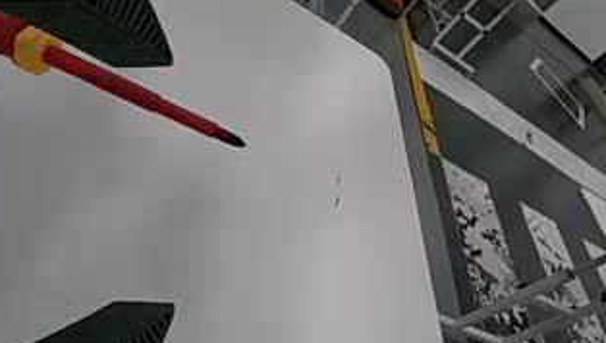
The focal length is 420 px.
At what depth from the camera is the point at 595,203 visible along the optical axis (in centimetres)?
109.8

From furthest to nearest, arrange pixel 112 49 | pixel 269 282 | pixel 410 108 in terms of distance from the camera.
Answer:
pixel 410 108, pixel 269 282, pixel 112 49

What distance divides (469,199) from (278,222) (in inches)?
82.88

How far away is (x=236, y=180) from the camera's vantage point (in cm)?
43.3

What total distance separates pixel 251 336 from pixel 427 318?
0.22 m

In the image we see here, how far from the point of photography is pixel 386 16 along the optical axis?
11.076 ft

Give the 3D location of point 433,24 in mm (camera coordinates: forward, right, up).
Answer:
(3740, 1176, 1332)

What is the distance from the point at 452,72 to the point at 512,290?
6.626 feet

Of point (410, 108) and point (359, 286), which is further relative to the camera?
point (410, 108)

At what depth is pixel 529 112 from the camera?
403.3 centimetres

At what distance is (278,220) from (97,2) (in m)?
0.31

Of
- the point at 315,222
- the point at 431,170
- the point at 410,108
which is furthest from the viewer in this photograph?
the point at 410,108

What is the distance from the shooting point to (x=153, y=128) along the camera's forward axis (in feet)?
1.36

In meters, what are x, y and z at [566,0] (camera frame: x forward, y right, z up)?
(6.709, 4.357, 2.831)

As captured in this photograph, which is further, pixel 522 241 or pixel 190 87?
pixel 522 241

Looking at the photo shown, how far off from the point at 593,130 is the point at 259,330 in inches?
249.76

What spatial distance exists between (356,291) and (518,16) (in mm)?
7166

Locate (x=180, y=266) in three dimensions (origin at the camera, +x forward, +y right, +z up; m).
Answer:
(0.344, -0.099, -0.078)

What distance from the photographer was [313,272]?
415 mm

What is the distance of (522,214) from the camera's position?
100.80 inches

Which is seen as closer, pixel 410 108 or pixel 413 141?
pixel 413 141

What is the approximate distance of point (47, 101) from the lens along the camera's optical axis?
37.1 cm

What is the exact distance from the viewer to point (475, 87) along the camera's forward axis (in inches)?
139.55
